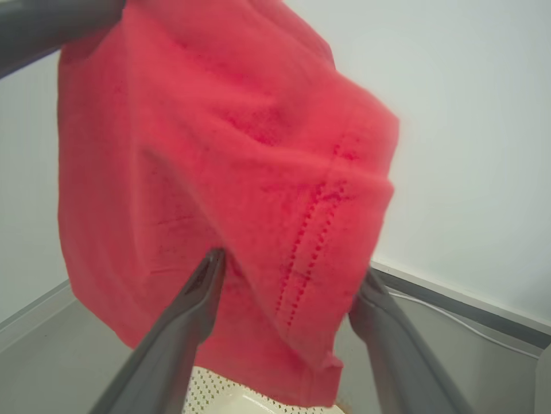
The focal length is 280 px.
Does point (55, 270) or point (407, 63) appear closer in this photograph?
point (407, 63)

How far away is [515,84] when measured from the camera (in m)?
0.414

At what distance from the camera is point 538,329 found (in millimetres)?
544

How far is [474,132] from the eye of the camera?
1.547 feet

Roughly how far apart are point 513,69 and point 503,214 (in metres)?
0.237

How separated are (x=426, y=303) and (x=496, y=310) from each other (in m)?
0.145

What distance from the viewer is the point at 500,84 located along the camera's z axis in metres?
0.424

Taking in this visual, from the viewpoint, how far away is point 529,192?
18.03 inches

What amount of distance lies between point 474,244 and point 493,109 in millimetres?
255

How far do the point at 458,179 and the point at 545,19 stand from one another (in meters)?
0.248

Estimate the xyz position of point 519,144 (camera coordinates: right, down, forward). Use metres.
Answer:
(0.383, -0.099, 0.440)

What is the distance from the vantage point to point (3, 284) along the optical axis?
0.551m

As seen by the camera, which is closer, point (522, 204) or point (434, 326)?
point (522, 204)

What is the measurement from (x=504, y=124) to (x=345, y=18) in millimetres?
319

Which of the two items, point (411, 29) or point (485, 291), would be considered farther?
point (485, 291)

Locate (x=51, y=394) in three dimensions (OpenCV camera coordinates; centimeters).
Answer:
(-37.2, 30.9, 43.4)

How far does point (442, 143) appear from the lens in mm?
508

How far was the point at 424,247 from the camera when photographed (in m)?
0.621

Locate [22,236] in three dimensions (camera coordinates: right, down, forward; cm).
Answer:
(-53.0, 6.0, 57.6)

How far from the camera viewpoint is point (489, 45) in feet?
1.356

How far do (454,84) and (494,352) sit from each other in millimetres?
567
